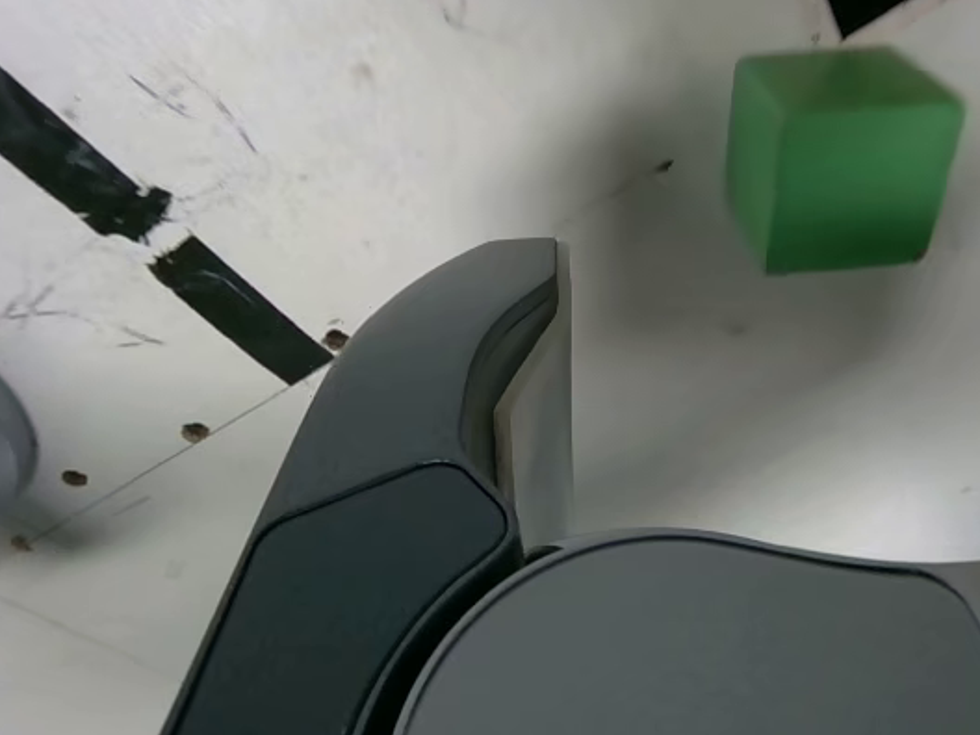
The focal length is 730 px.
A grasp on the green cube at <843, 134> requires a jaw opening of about 5.2 cm.
